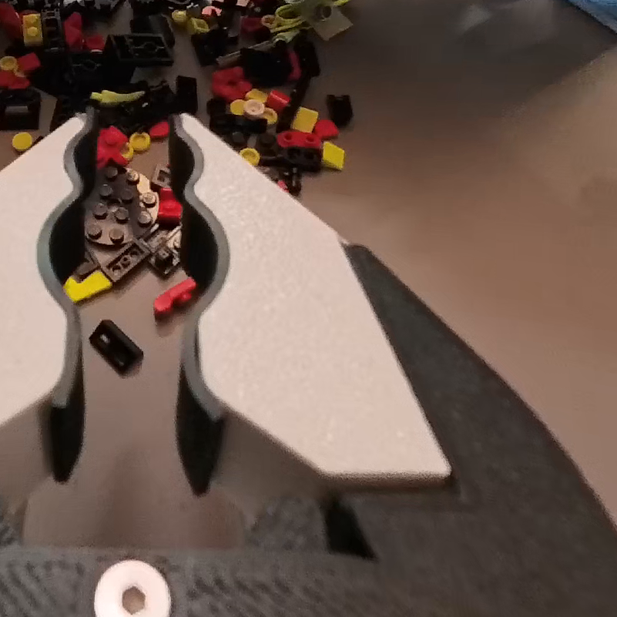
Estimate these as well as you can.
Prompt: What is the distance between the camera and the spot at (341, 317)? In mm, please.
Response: 87 mm.

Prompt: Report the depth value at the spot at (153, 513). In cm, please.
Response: 18.3 cm.

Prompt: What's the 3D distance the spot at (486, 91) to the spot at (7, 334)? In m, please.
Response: 0.233 m.

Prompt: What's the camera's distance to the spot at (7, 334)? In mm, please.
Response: 74 mm.

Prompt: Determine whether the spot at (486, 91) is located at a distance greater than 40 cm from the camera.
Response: No.

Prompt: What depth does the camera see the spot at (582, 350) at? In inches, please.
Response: 8.9 in.

